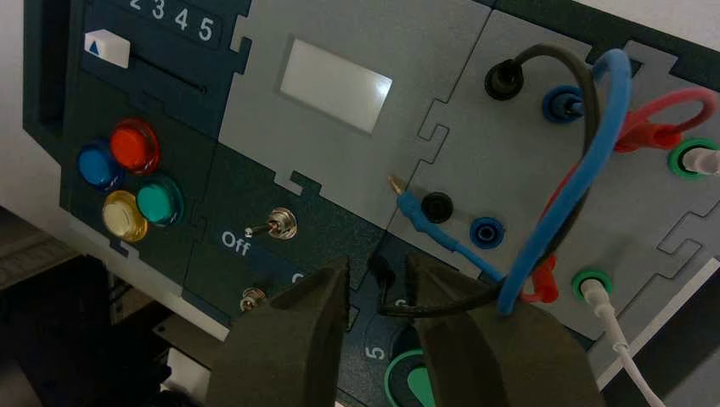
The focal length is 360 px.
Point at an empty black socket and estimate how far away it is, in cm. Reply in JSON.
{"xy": [437, 207], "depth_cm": 15.8}
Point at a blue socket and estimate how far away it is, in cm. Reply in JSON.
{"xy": [485, 231], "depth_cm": 15.5}
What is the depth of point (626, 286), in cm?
14.2
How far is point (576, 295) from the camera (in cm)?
14.9
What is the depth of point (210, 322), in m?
0.346
